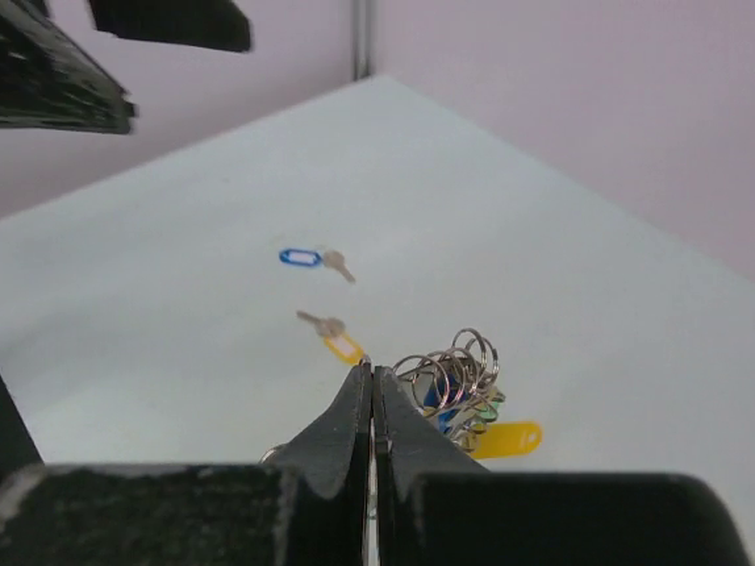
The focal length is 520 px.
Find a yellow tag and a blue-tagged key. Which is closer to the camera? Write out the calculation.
Yellow tag: pixel (507, 440), depth ≈ 45.9 cm
Blue-tagged key: pixel (293, 256), depth ≈ 59.7 cm
Compare the depths: 45.9 < 59.7
Answer: yellow tag
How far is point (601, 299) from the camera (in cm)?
57.0
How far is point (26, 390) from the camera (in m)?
0.477
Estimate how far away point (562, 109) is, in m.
0.672
